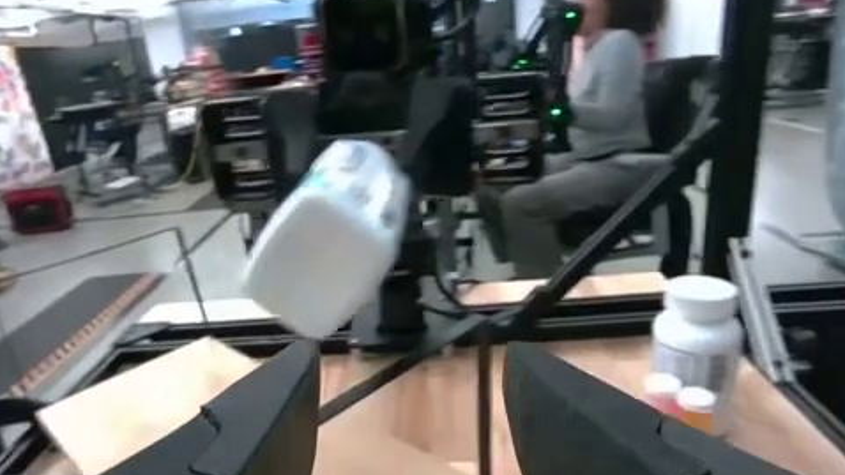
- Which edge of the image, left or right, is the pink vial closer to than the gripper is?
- Right
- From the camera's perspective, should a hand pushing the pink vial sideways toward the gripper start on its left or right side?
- Right
